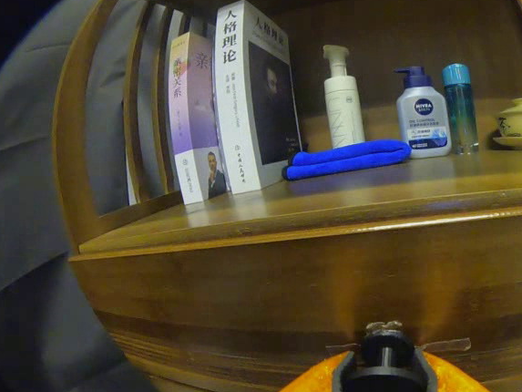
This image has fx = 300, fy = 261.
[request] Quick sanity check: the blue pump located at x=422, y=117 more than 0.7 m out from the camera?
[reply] No.
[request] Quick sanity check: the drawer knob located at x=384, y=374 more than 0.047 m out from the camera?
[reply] Yes.
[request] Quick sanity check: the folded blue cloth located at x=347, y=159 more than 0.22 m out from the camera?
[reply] Yes.
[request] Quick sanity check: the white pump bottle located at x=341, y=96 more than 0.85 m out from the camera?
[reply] No.
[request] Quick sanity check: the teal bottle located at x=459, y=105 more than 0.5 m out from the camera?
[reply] No.
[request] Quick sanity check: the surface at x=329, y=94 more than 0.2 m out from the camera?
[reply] Yes.
